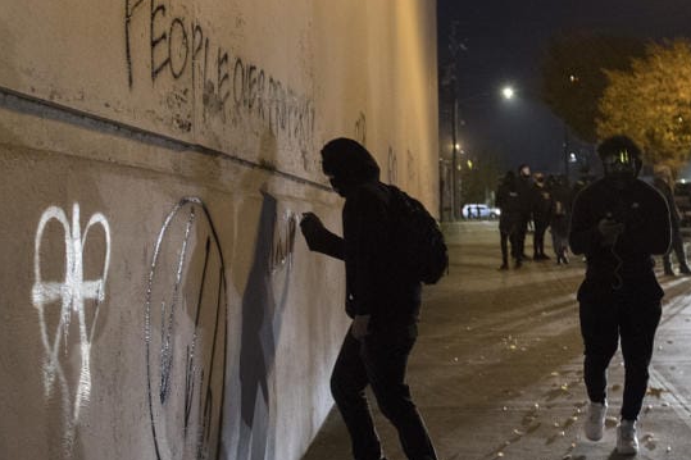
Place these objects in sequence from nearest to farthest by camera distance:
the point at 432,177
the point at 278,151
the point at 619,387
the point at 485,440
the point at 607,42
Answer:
the point at 278,151 < the point at 485,440 < the point at 619,387 < the point at 432,177 < the point at 607,42

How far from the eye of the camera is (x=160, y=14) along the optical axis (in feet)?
10.6

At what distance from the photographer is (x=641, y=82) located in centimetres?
4614

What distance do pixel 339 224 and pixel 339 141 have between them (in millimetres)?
2367

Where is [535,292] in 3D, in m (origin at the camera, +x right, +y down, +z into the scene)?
(2.67, 0.88, 14.46)

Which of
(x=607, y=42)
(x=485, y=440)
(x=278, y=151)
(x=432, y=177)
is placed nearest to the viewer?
(x=278, y=151)

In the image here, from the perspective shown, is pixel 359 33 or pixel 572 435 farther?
pixel 359 33

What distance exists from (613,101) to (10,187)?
49539mm

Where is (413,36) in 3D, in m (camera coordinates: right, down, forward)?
(1.30, -3.70, 19.65)

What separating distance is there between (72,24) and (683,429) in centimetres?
506

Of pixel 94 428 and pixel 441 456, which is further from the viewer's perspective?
pixel 441 456

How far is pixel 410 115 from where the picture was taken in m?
18.3

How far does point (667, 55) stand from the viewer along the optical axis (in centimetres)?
4574

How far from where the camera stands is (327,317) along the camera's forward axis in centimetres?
714

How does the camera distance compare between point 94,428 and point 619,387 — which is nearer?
point 94,428

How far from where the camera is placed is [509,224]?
61.7 ft

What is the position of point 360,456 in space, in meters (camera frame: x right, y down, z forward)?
(0.08, 1.18, 5.42)

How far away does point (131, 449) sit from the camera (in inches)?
115

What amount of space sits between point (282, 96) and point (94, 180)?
2713 millimetres

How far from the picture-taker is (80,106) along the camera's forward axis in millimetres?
2533

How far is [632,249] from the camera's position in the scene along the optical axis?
5.69 meters

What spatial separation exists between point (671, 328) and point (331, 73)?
5514 millimetres

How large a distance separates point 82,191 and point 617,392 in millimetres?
5905
